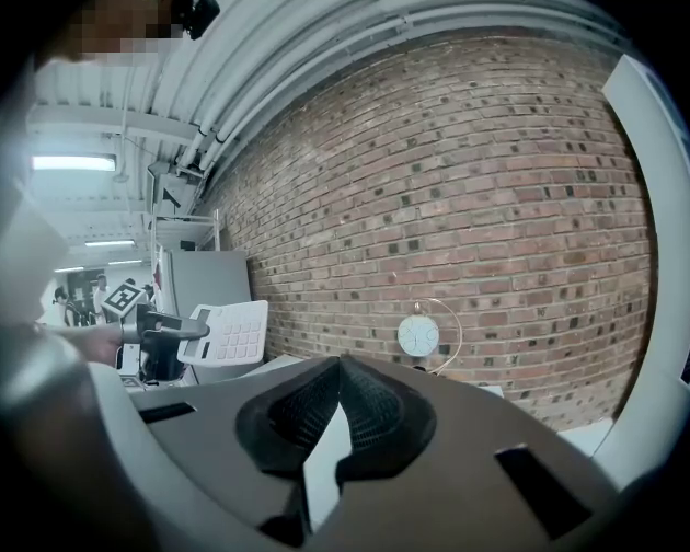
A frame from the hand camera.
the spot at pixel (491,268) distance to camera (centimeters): 46.0
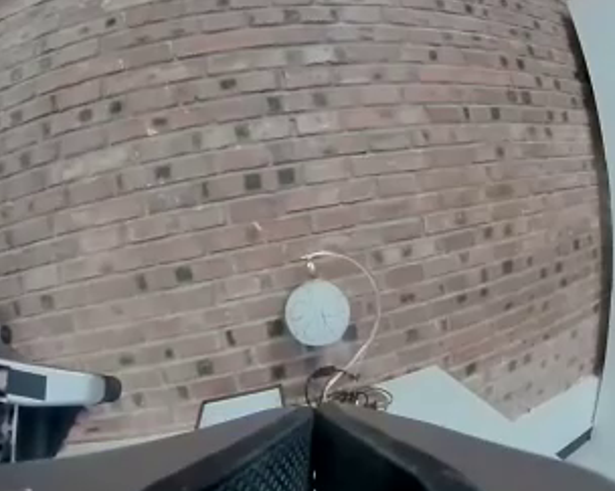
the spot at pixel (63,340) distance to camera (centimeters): 63.5
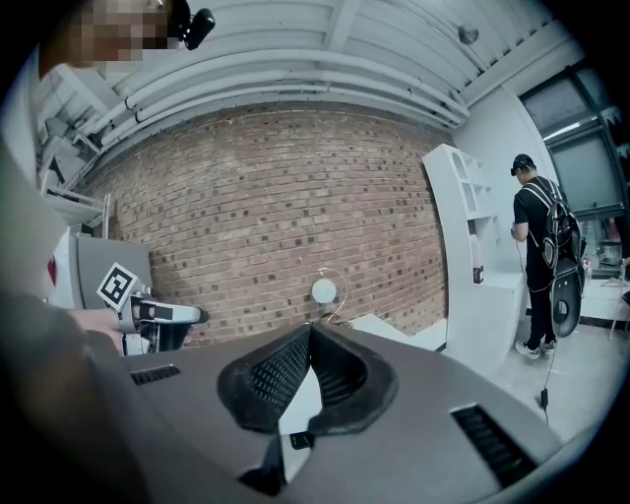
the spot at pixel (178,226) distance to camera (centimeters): 77.8
